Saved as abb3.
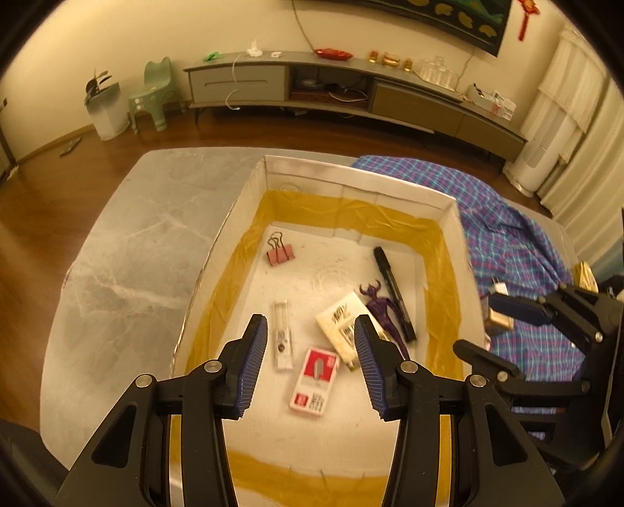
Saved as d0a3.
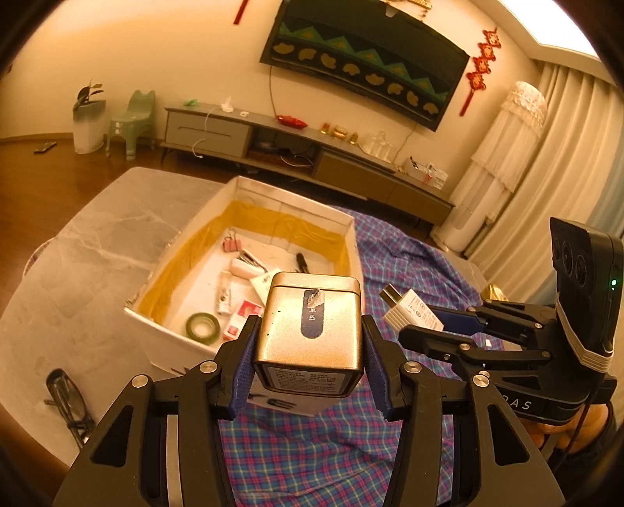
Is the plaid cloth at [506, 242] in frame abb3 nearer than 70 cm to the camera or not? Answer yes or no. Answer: Yes
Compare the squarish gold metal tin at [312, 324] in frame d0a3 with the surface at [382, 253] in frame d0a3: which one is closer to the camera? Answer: Looking at the squarish gold metal tin at [312, 324] in frame d0a3 and the surface at [382, 253] in frame d0a3, the camera sits closer to the squarish gold metal tin at [312, 324] in frame d0a3.
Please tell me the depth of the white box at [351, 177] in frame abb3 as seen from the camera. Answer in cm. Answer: Seen from the camera, the white box at [351, 177] in frame abb3 lies at a depth of 24.1 cm.
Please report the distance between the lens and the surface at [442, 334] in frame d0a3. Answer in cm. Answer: Seen from the camera, the surface at [442, 334] in frame d0a3 lies at a depth of 13.3 cm.
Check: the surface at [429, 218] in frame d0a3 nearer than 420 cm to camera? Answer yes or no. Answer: Yes
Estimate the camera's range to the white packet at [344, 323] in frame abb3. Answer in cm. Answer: The image puts the white packet at [344, 323] in frame abb3 at a depth of 24.5 cm.
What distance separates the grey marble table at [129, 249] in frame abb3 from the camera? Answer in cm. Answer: Relative to the camera, the grey marble table at [129, 249] in frame abb3 sits at a depth of 31.0 cm.
